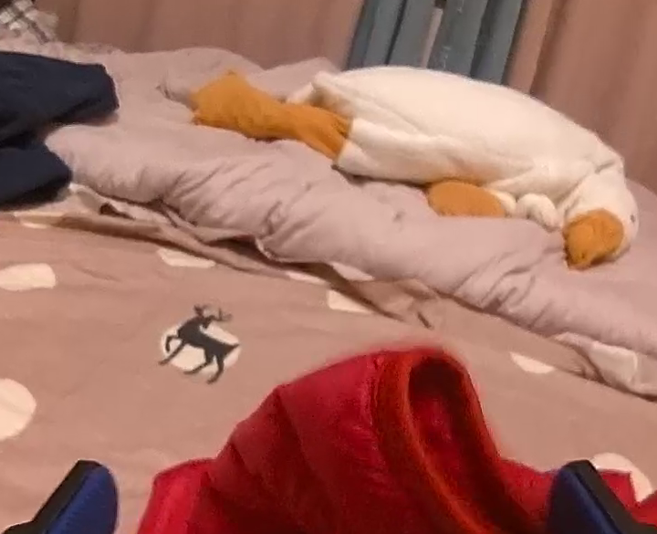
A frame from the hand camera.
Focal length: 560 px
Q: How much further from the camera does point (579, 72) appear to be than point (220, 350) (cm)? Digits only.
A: 73.1
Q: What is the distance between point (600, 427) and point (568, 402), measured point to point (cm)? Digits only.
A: 4.1
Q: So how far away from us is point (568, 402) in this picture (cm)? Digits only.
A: 49.2
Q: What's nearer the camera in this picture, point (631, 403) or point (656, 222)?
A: point (631, 403)
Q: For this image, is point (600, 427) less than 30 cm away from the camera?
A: No.
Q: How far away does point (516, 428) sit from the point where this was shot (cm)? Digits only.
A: 44.2
